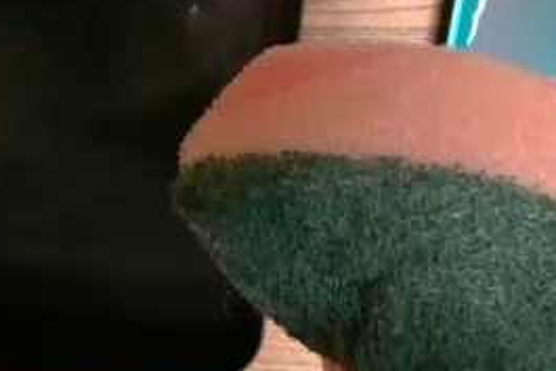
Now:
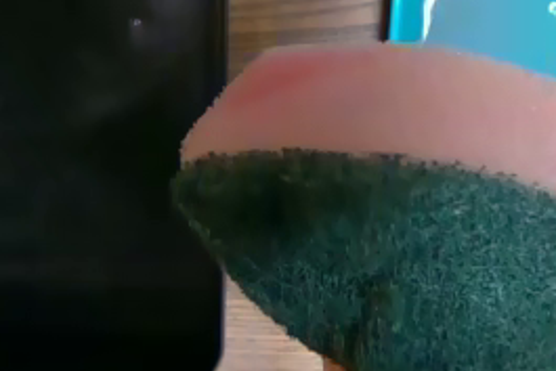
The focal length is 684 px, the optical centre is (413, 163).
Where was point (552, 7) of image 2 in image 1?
out of view
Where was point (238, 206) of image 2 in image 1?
on the gripper
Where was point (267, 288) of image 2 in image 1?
on the gripper
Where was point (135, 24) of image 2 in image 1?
[193, 11]
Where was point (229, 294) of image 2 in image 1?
hidden
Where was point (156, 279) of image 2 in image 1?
[187, 268]
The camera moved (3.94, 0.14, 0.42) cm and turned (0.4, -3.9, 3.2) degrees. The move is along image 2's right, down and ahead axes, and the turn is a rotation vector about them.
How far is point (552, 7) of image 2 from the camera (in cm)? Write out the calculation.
Match in image 1: out of view, so can't triangulate
Estimated depth ≈ 29.3 cm
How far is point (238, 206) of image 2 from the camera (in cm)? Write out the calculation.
Match in image 1: it moves with the camera, so can't triangulate
Estimated depth ≈ 6.8 cm
